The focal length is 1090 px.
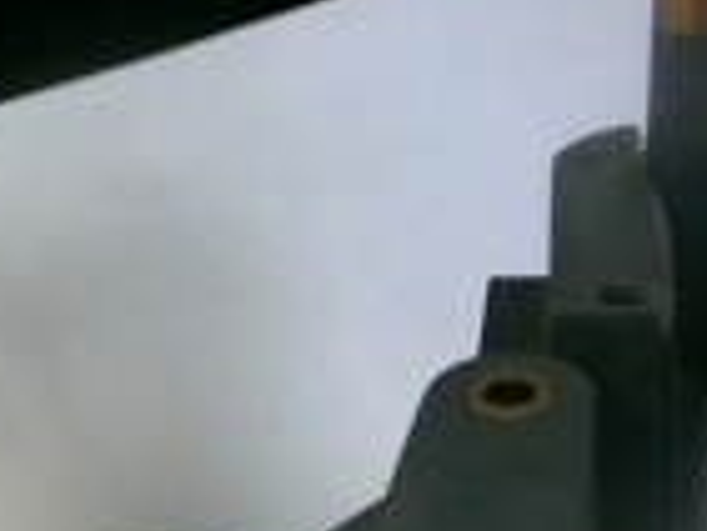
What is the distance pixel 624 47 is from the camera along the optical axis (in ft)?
1.692

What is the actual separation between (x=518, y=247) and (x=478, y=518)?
13.85 inches

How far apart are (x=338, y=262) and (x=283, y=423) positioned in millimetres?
82

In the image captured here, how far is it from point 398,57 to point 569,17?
0.091m

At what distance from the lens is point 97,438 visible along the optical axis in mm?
379

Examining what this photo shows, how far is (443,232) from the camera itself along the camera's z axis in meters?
0.425

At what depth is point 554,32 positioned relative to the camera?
1.778ft

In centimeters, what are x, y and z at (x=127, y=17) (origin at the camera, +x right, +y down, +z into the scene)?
(-16.9, -19.3, 87.5)

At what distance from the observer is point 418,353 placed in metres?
0.374

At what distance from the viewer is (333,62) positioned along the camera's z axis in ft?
1.864

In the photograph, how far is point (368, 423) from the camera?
0.353m

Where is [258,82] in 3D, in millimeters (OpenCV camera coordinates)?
(-46, -93, 564)

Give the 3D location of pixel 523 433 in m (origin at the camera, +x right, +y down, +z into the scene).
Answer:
(0.010, 0.010, 0.064)

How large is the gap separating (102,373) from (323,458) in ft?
0.323

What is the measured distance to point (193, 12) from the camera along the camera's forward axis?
89.8cm

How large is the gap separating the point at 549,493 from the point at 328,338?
33.4 cm

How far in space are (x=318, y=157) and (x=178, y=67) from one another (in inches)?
5.59

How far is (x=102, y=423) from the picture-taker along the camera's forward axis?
38.5 centimetres
